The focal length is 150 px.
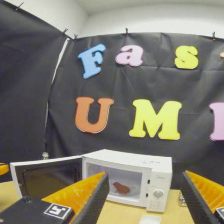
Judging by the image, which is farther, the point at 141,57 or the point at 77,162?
the point at 141,57

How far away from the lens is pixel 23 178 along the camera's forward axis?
37.9 cm

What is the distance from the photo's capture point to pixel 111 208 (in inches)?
21.37

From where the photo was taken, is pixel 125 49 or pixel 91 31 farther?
pixel 91 31

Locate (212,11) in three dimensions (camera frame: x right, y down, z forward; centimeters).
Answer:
(131.3, -170.3, 128.1)

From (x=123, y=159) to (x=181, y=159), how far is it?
47.5 centimetres

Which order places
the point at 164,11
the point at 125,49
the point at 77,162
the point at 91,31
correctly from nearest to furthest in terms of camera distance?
the point at 77,162 < the point at 125,49 < the point at 164,11 < the point at 91,31

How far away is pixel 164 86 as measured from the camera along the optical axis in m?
1.059

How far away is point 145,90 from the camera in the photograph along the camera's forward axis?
1100 mm

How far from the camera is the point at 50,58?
1.208 metres

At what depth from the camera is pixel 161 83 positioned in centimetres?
107.3

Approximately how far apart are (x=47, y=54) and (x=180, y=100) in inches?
48.42

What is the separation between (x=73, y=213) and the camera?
0.246 feet

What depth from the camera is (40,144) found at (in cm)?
115.5

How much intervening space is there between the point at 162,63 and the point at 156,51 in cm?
15.4

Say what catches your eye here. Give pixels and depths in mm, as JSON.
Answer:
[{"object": "open door", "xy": [46, 178], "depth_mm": 472}, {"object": "microwave", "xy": [151, 175], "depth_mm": 520}]

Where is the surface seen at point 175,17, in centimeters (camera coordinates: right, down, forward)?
(76.8, -149.8, 149.6)

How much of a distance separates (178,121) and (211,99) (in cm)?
31.8
